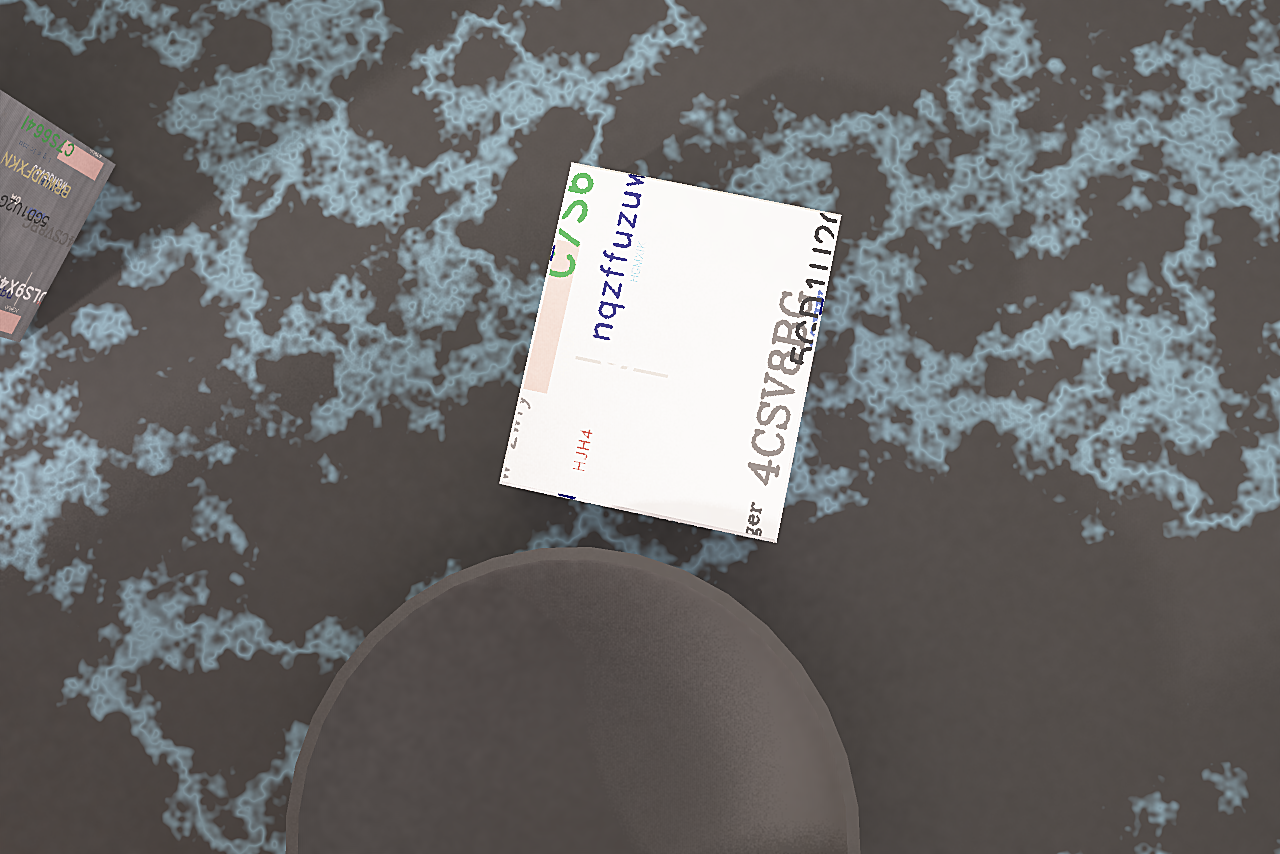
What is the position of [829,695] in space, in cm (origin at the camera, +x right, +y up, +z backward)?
(5.3, -7.5, -27.1)

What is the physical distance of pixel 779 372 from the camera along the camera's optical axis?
0.252 meters

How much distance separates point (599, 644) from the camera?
268 mm

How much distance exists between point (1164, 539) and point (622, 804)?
0.167 meters

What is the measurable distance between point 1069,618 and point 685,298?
0.456 ft

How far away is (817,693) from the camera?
234 mm

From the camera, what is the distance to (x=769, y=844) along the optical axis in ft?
0.839

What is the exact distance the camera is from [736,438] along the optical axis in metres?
0.251

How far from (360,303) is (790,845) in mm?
191

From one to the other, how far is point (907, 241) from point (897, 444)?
0.059 metres

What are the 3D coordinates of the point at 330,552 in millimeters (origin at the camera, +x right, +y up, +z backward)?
(-89, -36, -279)

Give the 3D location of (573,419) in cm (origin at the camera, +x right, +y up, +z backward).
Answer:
(-1.7, 0.2, -25.3)

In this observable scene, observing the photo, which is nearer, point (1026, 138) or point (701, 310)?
point (701, 310)

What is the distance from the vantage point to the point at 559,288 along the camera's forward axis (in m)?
0.257

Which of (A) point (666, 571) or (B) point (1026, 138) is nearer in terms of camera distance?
(A) point (666, 571)

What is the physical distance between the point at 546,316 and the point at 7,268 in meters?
0.152

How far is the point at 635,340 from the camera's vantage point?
0.254 meters

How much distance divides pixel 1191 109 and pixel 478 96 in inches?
8.24

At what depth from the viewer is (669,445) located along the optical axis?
0.251 m

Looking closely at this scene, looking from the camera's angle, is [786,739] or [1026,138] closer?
[786,739]

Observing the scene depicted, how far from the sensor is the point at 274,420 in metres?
0.283
